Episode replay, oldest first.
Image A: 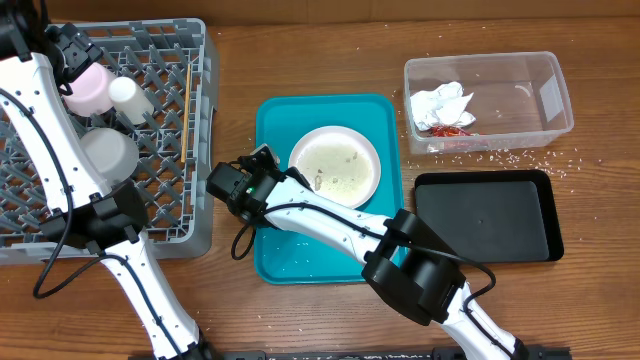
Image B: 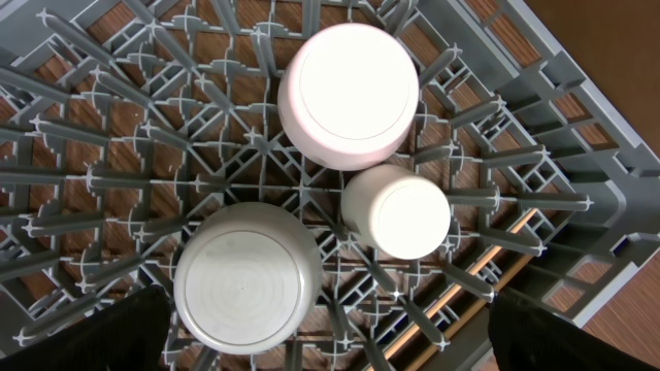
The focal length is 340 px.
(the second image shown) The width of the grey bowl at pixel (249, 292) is 10 cm.
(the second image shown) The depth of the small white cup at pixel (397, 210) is 22 cm.
